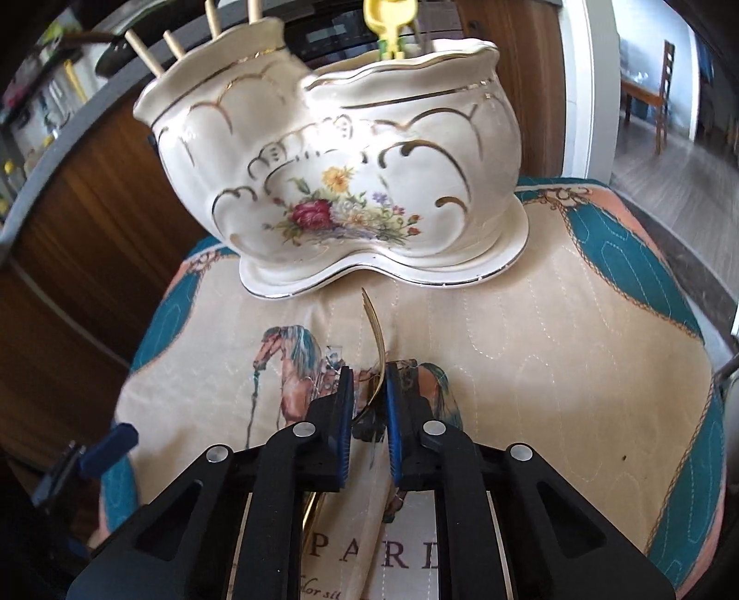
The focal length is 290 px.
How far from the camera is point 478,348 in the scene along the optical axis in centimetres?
12.7

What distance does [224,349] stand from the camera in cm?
17.5

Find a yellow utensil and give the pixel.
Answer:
(390, 18)

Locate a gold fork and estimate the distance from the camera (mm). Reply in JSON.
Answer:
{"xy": [372, 323], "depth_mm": 154}

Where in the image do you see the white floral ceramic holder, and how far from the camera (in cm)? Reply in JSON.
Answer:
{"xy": [350, 175], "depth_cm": 9.8}

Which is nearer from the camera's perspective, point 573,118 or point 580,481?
point 580,481

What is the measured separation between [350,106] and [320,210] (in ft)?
0.161

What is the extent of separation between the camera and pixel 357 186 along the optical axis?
0.100m

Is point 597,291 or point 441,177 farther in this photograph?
point 597,291

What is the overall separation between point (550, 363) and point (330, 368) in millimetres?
110

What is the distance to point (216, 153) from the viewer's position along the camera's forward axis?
0.088 metres

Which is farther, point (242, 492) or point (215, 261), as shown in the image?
point (215, 261)

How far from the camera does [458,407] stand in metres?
0.115

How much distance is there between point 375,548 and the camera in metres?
0.086

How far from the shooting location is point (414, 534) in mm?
87

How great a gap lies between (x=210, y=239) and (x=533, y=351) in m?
0.308

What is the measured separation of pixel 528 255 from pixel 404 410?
12.0cm

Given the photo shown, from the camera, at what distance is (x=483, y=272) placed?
12.7 cm

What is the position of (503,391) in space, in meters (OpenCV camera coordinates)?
(0.059, 0.038, 0.112)

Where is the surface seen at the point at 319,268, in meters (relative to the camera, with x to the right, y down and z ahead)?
(-0.028, -0.020, 0.154)
